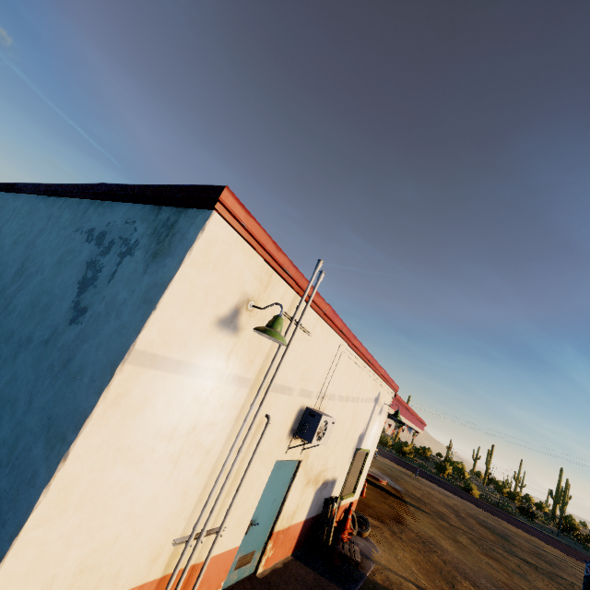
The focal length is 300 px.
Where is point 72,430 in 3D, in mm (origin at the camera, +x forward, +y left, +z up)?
(2570, 1940, -1177)

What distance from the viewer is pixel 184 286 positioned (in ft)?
9.89

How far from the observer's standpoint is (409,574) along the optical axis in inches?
339

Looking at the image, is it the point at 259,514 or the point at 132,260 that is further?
the point at 259,514

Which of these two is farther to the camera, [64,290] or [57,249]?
[57,249]

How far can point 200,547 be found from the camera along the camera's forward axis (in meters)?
4.12

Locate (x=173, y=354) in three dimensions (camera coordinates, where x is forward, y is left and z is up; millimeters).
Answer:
(3086, 1268, -622)

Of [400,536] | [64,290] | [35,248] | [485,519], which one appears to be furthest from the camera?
[485,519]

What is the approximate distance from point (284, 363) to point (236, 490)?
1.96 meters

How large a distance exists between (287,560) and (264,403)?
191 inches

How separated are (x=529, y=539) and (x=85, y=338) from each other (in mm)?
31613

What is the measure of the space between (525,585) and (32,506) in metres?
18.7

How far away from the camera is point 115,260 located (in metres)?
3.59

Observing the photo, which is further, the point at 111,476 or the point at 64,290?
the point at 64,290

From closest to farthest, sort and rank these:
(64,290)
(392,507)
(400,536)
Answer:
1. (64,290)
2. (400,536)
3. (392,507)

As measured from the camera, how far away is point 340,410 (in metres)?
7.34

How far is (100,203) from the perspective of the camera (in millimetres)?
4633

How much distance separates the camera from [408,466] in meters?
32.4

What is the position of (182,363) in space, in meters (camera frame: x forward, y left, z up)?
(3.20, 1.22, -0.74)

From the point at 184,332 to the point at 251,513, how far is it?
12.5ft

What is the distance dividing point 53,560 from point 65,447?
102cm

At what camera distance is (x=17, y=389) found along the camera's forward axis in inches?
129

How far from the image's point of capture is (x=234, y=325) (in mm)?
3713
